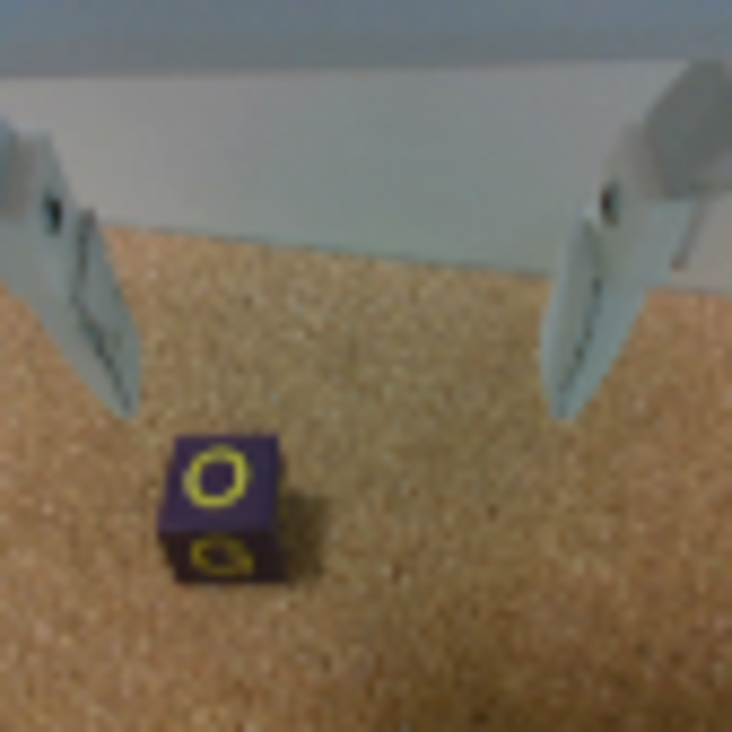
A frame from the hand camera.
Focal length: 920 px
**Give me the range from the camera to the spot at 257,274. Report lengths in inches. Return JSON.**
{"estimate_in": 15.5}

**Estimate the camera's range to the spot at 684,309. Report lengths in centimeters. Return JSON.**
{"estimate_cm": 36.9}

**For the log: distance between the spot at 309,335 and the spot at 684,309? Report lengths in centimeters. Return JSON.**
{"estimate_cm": 15.1}

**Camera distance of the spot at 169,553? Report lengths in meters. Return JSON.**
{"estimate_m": 0.281}

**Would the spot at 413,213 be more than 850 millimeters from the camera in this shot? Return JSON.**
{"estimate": false}

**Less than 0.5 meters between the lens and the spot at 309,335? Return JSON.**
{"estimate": true}

